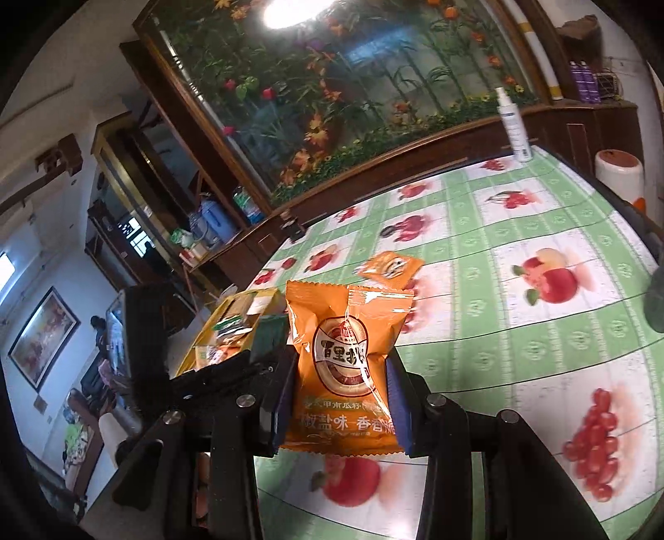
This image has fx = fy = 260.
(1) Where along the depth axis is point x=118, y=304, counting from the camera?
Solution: 105 mm
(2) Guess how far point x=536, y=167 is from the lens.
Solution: 365 mm
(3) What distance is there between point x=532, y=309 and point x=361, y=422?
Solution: 217 mm
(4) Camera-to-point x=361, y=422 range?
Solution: 91 mm
